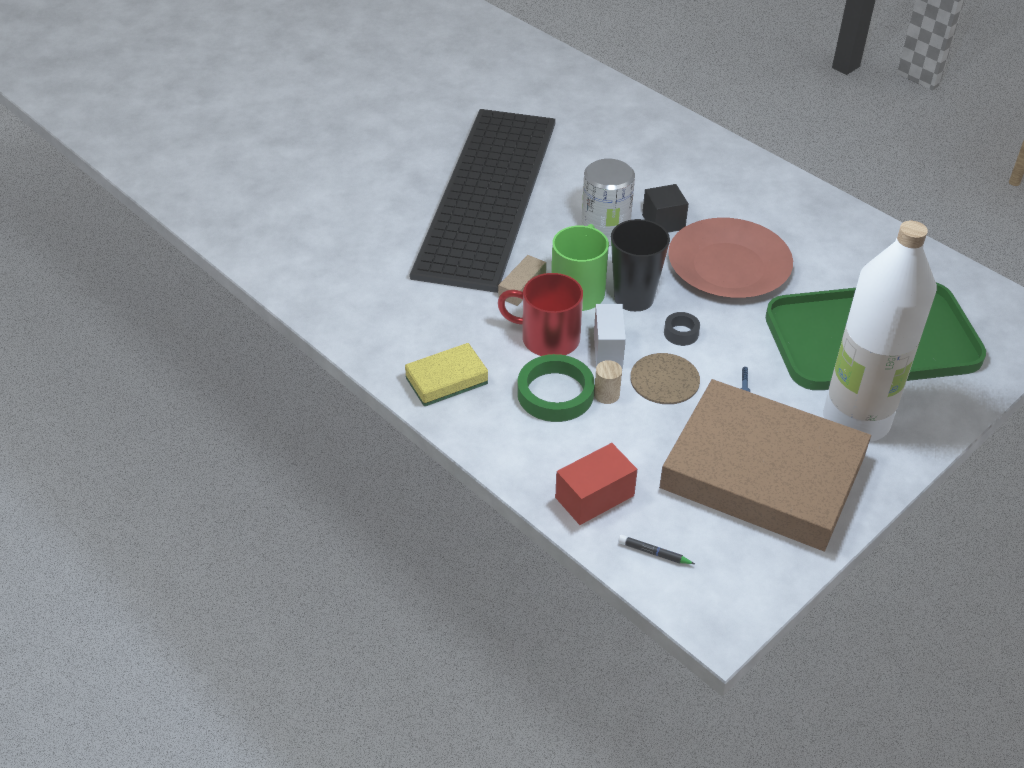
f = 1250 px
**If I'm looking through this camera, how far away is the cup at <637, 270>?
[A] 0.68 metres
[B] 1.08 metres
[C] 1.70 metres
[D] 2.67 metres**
[C] 1.70 metres

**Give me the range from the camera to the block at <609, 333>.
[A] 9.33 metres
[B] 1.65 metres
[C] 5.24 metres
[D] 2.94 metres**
[B] 1.65 metres

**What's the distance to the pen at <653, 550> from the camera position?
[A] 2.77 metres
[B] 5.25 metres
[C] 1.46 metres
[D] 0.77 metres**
[C] 1.46 metres

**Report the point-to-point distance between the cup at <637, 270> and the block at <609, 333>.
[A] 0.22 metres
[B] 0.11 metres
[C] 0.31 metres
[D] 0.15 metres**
[B] 0.11 metres

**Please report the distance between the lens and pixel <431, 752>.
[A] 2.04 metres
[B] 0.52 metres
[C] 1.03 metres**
[A] 2.04 metres

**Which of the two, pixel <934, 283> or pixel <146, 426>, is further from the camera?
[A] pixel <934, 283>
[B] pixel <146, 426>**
[B] pixel <146, 426>

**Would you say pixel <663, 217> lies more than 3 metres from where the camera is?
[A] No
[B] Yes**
[A] No

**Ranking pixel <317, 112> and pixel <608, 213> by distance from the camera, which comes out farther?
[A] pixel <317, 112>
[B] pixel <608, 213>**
[A] pixel <317, 112>

